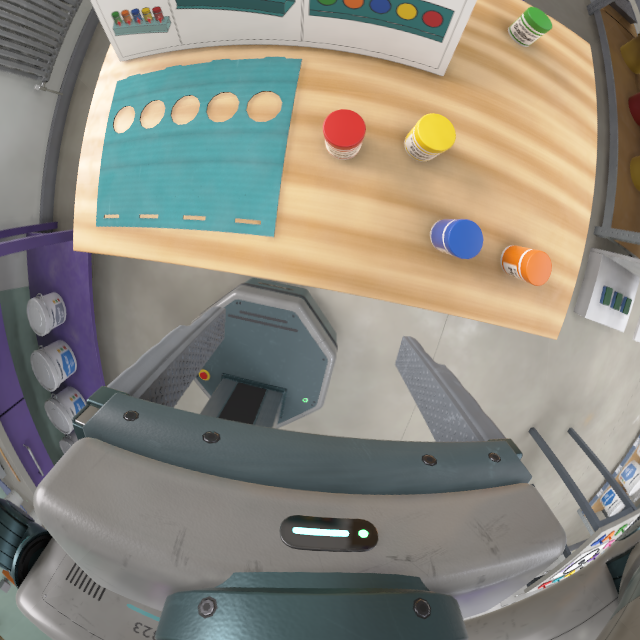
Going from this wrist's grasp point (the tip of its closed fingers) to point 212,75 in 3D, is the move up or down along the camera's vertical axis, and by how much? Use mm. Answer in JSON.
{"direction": "up", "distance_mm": 295}

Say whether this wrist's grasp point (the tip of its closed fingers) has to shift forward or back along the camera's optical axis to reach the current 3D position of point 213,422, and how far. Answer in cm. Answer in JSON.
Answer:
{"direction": "back", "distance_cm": 13.6}

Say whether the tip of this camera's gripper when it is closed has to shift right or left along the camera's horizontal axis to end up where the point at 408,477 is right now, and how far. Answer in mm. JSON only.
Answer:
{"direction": "right", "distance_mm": 27}

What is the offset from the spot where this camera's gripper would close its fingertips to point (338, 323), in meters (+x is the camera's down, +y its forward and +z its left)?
(0.002, 1.023, -0.083)

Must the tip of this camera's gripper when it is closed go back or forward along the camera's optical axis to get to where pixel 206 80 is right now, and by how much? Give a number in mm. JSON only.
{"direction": "forward", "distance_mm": 31}

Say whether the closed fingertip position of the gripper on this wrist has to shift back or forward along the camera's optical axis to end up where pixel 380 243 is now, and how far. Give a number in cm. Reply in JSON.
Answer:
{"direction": "forward", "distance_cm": 9.0}

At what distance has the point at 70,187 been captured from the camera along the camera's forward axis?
1061 mm

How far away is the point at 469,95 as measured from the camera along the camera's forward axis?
231mm

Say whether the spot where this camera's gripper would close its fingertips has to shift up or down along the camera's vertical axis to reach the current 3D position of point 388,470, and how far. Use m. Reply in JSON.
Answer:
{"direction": "down", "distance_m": 0.025}

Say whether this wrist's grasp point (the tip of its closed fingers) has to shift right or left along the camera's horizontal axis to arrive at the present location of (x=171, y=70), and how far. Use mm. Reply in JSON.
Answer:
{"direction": "left", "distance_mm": 178}

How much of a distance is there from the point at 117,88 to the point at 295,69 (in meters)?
0.250

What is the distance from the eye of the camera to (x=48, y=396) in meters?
1.270

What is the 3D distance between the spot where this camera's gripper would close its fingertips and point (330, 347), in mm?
802

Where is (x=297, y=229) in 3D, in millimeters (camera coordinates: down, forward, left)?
(-96, 298, 24)

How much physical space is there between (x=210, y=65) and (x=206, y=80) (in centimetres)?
2.2

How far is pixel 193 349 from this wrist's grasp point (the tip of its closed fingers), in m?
0.090

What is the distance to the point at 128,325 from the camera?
4.272 ft

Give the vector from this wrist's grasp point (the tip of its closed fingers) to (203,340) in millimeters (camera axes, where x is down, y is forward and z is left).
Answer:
(-1, -50, 62)

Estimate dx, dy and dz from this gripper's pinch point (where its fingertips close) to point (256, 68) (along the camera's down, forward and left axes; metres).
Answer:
(-0.293, 0.026, 0.066)
